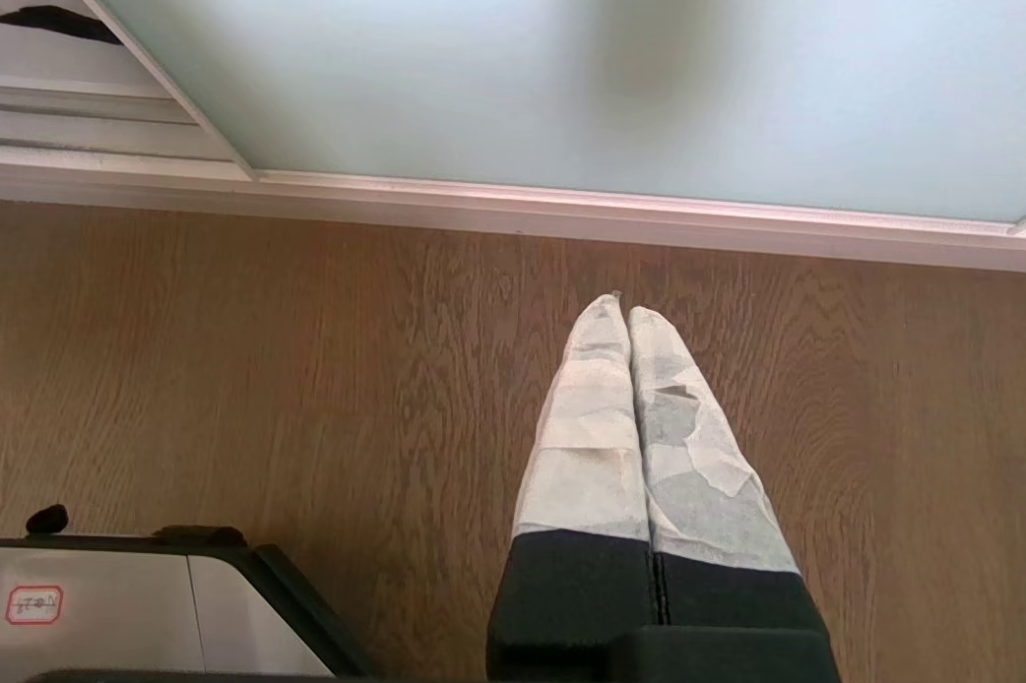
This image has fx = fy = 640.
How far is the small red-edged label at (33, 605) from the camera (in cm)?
41.5
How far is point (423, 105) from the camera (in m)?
0.55
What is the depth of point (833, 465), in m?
0.72
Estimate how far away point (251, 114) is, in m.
0.58
